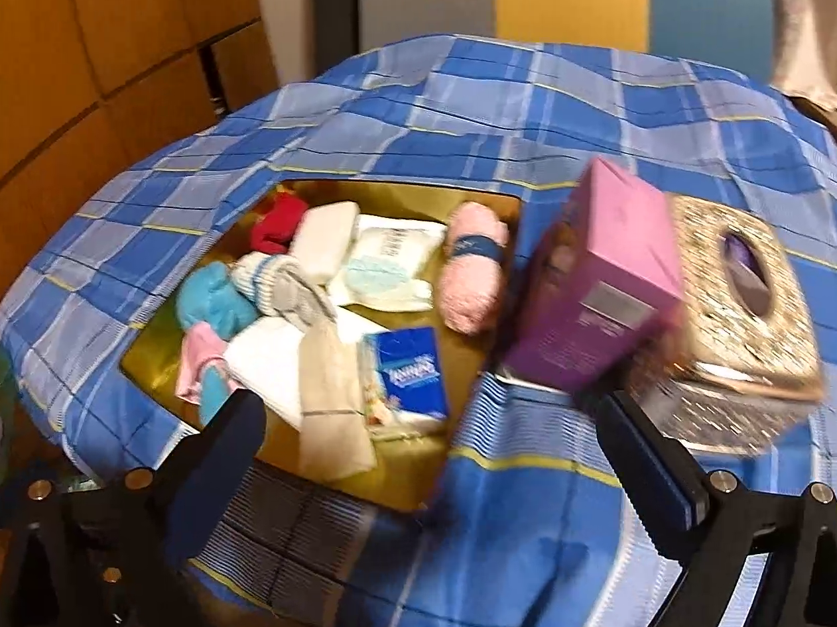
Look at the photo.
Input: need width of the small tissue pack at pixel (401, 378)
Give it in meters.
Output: 0.050 metres
